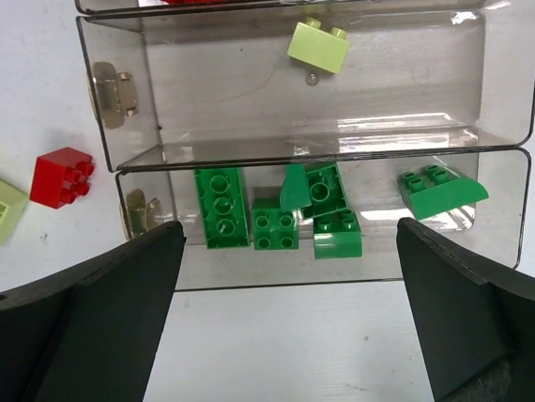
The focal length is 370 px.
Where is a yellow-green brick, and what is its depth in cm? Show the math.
Pixel: (322, 49)
Edge pixels: (294, 34), (345, 55)
Span in pixels = √((345 − 294)² + (55 − 34)²) = 55 px
Real span ≈ 3.1 cm
Depth = focal length × real span / span in pixels = 370 × 3.1 / 55 = 20.9 cm
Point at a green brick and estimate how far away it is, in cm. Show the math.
Pixel: (220, 186)
Edge pixels: (200, 210), (246, 205)
Span in pixels = √((246 − 200)² + (210 − 205)²) = 46 px
Real span ≈ 3.3 cm
Depth = focal length × real span / span in pixels = 370 × 3.3 / 46 = 26.5 cm
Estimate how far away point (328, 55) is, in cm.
20.9
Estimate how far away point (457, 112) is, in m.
0.25
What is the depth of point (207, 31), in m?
0.24
